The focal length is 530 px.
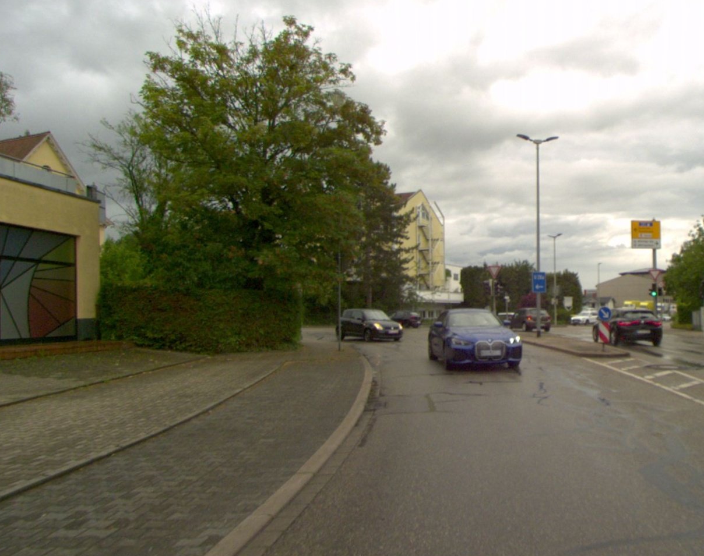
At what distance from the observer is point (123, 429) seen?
8.05m

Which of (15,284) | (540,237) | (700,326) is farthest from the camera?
(700,326)

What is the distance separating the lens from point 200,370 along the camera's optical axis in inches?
564

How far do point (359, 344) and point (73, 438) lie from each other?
53.0ft

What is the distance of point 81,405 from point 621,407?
8626 mm

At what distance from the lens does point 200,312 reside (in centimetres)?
1722

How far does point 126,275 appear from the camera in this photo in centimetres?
2253

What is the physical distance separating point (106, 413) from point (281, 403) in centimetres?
239

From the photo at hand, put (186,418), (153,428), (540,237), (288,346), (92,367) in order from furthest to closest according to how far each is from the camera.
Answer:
1. (540,237)
2. (288,346)
3. (92,367)
4. (186,418)
5. (153,428)

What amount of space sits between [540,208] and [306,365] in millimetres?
12804

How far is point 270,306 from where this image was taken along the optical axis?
1738 centimetres

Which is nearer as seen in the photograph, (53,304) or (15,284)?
(15,284)

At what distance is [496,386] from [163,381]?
697 cm

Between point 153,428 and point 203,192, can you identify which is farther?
point 203,192

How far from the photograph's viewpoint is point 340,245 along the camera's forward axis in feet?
57.3

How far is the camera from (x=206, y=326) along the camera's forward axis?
16411mm

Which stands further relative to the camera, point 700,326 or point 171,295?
point 700,326

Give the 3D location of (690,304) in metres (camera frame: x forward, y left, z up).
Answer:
(30.08, -21.99, -1.56)

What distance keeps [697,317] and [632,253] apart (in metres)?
5.75

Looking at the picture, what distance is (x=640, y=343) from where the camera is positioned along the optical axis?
19.1m

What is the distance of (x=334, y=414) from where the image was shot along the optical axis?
342 inches

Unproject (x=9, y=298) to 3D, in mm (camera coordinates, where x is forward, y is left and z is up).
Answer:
(15536, 7569, -578)

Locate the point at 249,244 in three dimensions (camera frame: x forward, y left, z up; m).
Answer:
(17.92, 2.73, 0.95)
